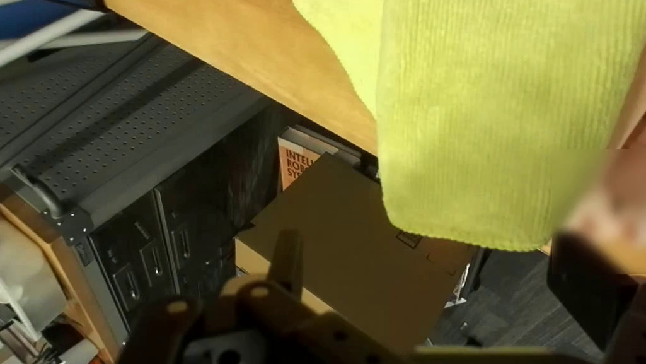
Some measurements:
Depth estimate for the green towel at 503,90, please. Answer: About 5.8 inches
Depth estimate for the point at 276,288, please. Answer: About 4.6 inches
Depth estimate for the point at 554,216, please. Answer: About 5.9 inches
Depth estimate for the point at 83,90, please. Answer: About 41.6 inches
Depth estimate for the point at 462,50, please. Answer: About 6.0 inches
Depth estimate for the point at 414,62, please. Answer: About 6.3 inches
